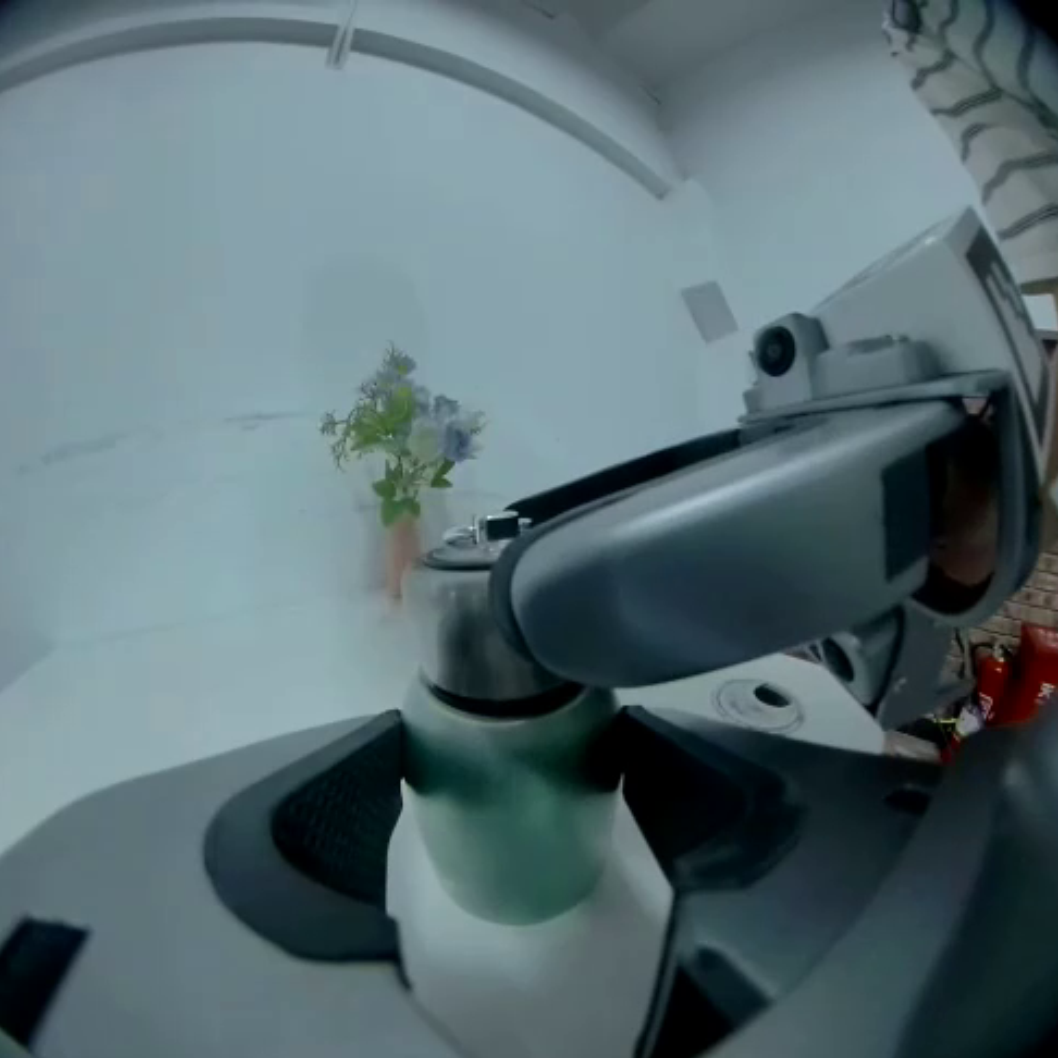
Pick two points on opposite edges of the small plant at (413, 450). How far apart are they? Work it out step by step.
Actual span ~ 15.3 cm
Endpoints: (358, 398), (450, 485)
Span in the image = sqrt((450 - 358)**2 + (485 - 398)**2) = 127 px
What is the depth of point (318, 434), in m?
0.45
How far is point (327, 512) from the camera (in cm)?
47.2
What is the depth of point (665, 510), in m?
0.04
